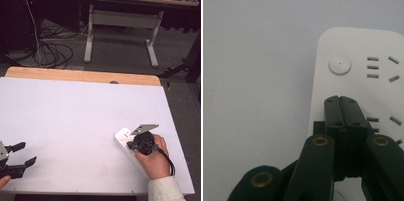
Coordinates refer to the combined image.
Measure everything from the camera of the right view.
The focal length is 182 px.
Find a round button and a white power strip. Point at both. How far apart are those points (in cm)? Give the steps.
Round button: at (339, 64), depth: about 11.7 cm
White power strip: at (375, 90), depth: about 11.4 cm
Gap in the image plane: about 2.7 cm
Depth gap = 11.7 - 11.4 = 0.3 cm
Total distance = sqrt(gap in the image plane^2 + depth gap^2) = sqrt(2.7^2 + 0.3^2) = 2.7 cm
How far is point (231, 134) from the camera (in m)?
0.137
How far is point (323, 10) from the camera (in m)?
0.171
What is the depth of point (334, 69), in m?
0.116
